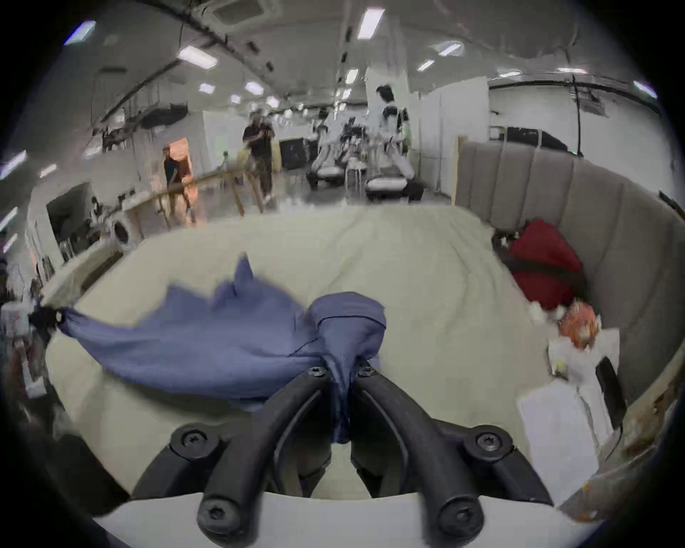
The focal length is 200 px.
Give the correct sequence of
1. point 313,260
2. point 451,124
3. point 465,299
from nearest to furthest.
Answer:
point 465,299, point 313,260, point 451,124

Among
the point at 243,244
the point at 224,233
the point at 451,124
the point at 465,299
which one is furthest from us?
the point at 451,124

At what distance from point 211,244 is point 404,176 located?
88.26 inches

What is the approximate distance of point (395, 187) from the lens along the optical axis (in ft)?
6.91

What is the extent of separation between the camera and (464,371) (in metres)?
0.24

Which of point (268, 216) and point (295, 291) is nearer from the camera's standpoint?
point (295, 291)

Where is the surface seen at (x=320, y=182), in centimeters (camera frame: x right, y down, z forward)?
(-40.5, -165.0, 339.9)

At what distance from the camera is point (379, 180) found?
218.6 centimetres

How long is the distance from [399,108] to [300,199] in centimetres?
202.3

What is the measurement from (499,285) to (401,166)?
218.3 cm

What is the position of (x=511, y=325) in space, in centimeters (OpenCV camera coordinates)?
(32.4, 9.9, 29.3)

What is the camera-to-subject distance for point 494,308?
1.102ft

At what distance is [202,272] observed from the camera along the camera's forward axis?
527 millimetres

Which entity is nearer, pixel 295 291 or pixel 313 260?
pixel 295 291

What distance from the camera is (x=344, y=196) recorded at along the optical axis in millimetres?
2980

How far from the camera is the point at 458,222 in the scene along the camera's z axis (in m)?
0.69

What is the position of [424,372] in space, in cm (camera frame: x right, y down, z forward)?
(11.8, 14.2, 25.6)

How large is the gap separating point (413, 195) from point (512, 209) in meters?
1.81

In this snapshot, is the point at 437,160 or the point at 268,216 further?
the point at 437,160

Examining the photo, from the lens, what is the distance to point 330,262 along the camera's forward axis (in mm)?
516

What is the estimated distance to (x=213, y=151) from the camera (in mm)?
5008

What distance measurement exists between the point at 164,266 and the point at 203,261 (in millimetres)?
228

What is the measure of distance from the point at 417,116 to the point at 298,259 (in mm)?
4003
